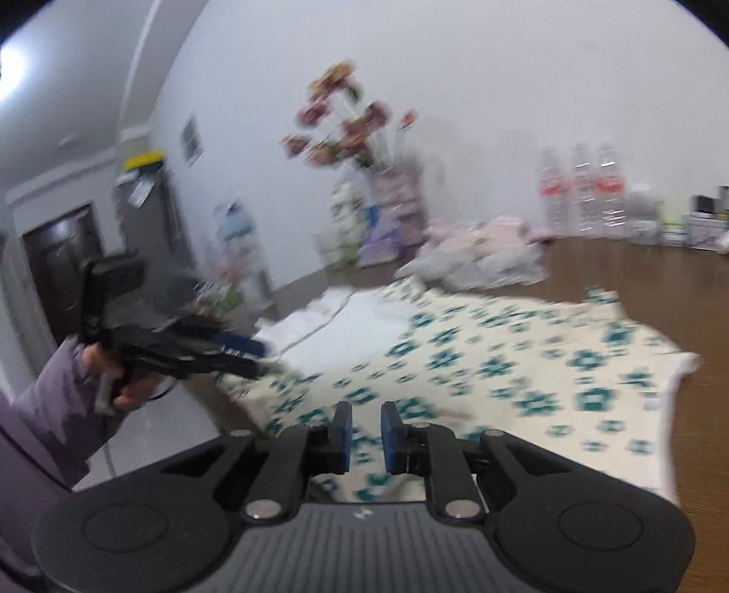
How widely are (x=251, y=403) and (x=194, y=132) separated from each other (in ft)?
7.584

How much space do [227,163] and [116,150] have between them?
2.265 m

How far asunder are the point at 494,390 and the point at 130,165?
3.425 meters

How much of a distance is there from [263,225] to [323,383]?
151.9 cm

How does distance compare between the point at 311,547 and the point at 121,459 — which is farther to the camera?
the point at 121,459

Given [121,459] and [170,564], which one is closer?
[170,564]

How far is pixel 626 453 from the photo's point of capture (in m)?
0.147

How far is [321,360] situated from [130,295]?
224 millimetres

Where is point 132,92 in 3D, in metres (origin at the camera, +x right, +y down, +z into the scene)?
(-2.073, -2.085, 1.912)

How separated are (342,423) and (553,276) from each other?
0.477 m

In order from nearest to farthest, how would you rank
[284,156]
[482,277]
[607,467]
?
[607,467], [482,277], [284,156]

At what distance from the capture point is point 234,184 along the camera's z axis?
170.0cm

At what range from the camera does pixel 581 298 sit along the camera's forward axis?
14.38 inches

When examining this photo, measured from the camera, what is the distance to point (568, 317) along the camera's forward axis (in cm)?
31.4

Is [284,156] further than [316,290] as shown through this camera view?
Yes

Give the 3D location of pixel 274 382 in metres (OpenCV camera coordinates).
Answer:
(-0.100, 0.061, 0.362)

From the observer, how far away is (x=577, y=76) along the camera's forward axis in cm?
48.0

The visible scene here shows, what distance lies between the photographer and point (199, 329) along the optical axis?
0.334 meters

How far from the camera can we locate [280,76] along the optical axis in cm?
110.3

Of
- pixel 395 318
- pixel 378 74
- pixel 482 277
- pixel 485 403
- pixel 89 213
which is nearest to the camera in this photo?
pixel 485 403

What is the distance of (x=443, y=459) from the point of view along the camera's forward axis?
0.073 m

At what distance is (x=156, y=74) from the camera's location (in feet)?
6.038

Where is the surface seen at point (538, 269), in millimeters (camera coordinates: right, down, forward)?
(267, -88, 467)
